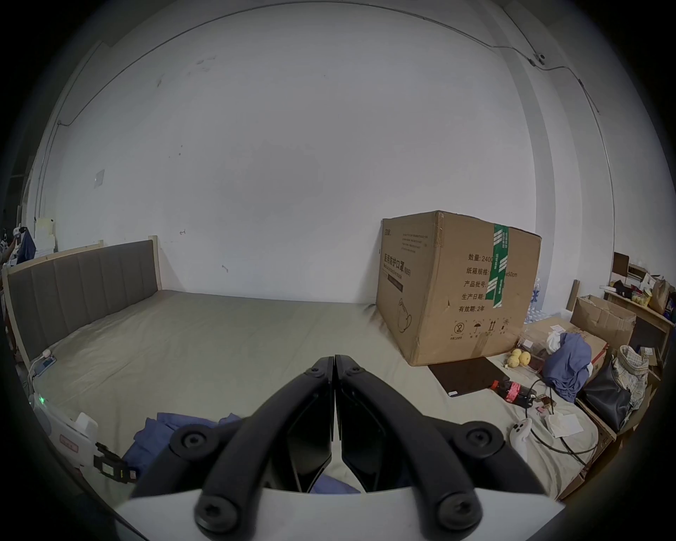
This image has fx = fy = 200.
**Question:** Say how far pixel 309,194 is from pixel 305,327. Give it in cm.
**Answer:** 69.9cm

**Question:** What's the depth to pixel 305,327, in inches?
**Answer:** 32.5in

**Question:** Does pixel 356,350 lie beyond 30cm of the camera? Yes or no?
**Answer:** yes

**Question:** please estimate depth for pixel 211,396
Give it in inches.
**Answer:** 15.1in

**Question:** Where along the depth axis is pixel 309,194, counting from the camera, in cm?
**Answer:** 104.3cm

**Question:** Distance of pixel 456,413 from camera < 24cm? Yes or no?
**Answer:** no

